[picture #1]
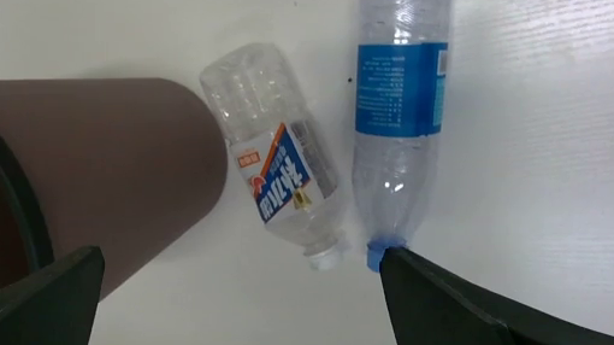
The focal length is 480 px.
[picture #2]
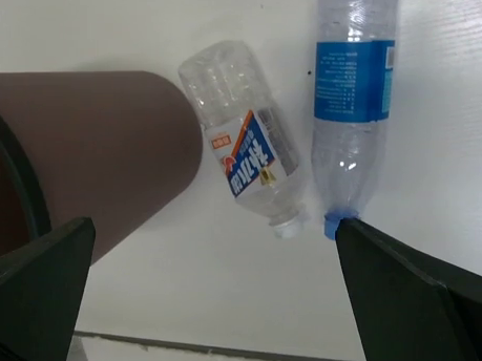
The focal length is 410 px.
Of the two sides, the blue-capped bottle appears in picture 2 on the right.
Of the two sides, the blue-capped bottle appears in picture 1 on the right.
